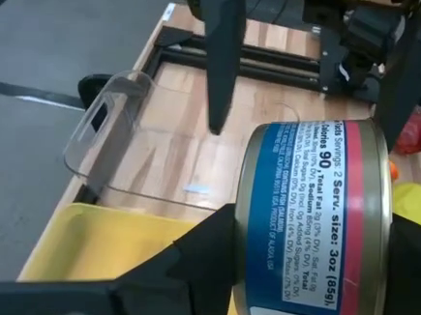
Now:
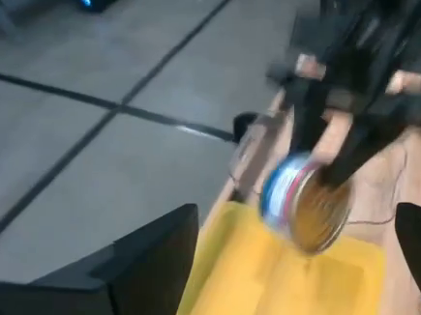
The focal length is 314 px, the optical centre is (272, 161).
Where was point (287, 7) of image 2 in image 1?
out of view
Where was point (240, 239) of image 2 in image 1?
[99, 248]
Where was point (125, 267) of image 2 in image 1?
on the gripper
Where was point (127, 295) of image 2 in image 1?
on the gripper
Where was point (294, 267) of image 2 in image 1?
hidden
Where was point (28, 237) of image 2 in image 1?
out of view
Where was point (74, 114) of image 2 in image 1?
out of view
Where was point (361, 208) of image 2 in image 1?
hidden
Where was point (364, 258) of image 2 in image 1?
hidden
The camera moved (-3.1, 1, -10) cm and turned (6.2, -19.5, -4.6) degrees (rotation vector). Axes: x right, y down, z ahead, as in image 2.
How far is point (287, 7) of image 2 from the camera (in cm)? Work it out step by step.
Same point in image 1: out of view, so can't triangulate
Depth by eye ~ 291.0 cm
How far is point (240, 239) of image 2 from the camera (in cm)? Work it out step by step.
Same point in image 1: (99, 248)
Lens distortion: small
With the camera's turn undone = (99, 248) rotated by (-6.2, 19.5, 4.6) degrees = (210, 264)
Disparity in x = 210 - 240 = -30 px
Pixels from centre = 210 - 272 = -62 px
Depth = (focal length * move right - pixels from centre * move ahead) / disparity = (314 * (-3.1) - (-62) * (-10)) / (-30) = (-973.4 - 620) / (-30) = -1593.4 / (-30) = 53.1 cm
